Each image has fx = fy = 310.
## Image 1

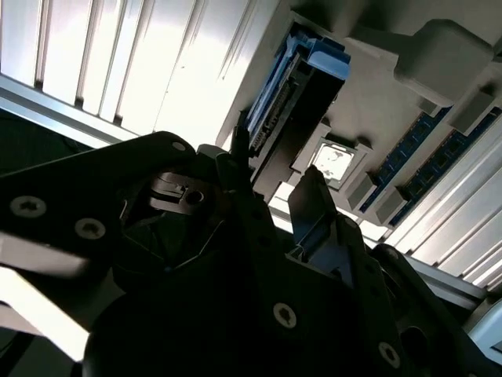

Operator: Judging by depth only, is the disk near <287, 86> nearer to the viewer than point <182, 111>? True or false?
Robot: True
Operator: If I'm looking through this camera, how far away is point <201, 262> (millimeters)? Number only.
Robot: 79
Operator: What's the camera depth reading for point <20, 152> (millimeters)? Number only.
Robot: 1263
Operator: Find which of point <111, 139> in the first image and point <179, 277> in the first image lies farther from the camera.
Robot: point <111, 139> in the first image
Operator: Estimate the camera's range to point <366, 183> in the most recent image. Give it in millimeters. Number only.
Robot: 303
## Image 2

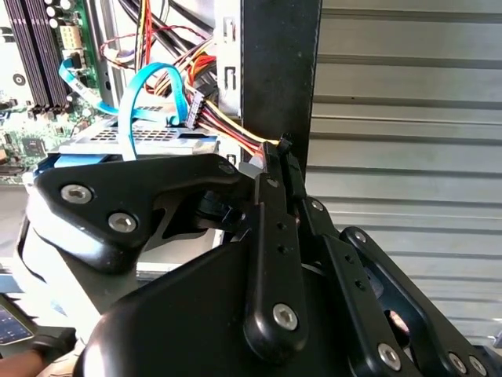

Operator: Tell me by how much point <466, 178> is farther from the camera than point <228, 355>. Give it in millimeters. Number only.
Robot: 301
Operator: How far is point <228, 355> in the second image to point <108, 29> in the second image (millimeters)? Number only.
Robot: 324
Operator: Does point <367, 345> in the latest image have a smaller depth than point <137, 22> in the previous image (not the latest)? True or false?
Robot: True
